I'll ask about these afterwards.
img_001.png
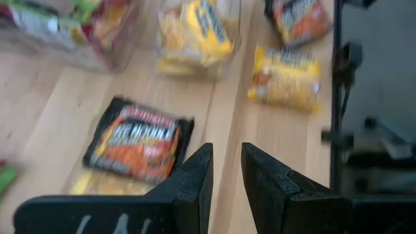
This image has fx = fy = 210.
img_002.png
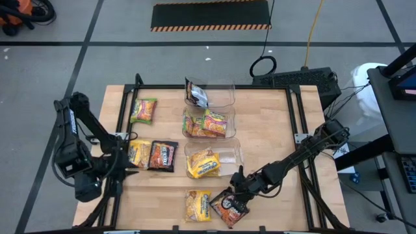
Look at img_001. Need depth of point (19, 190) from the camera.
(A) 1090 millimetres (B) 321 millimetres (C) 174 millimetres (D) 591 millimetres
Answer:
B
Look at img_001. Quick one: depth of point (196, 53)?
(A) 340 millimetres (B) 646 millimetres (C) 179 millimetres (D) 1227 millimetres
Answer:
A
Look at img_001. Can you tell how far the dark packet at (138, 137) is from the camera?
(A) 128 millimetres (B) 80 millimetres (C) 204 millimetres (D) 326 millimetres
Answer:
D
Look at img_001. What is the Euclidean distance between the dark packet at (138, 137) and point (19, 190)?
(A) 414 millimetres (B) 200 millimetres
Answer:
B
